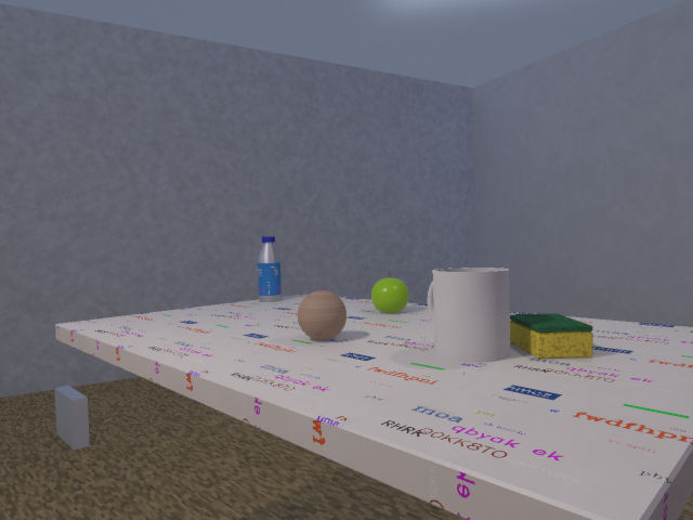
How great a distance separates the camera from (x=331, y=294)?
64.3 centimetres

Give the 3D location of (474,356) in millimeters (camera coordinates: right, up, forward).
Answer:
(136, -103, 511)

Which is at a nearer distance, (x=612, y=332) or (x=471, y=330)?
(x=471, y=330)

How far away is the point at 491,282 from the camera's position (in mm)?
509

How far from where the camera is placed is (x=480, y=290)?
50.8 cm

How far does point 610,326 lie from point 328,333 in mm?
406

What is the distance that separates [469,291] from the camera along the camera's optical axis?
509mm

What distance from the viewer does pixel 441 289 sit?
530 mm

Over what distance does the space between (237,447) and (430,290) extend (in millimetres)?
1903

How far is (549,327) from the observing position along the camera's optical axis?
0.52 metres

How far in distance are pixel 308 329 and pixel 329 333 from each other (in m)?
0.03

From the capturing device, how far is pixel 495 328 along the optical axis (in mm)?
512

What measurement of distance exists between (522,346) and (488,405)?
207mm

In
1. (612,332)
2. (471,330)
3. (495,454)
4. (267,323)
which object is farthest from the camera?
(267,323)

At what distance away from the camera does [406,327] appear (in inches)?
28.68

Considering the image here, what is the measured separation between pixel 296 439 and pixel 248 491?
1.65 metres

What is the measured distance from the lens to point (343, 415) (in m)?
0.36

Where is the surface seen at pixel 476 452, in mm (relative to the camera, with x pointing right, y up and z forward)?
(80, -117, 295)

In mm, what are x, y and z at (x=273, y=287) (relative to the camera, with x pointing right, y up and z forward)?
(-167, -63, 1103)

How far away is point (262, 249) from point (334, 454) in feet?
2.62

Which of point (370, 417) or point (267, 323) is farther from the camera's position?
point (267, 323)

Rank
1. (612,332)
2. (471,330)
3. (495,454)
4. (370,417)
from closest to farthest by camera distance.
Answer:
(495,454), (370,417), (471,330), (612,332)

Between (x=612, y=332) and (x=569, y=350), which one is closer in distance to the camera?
(x=569, y=350)
